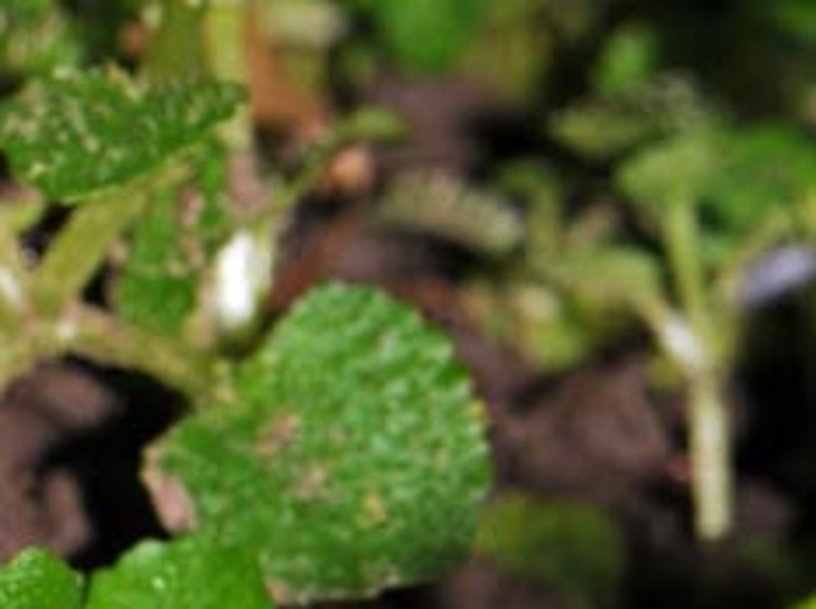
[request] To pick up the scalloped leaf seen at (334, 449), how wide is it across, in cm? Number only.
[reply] 1.5
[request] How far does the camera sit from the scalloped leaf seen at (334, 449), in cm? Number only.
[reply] 22.2
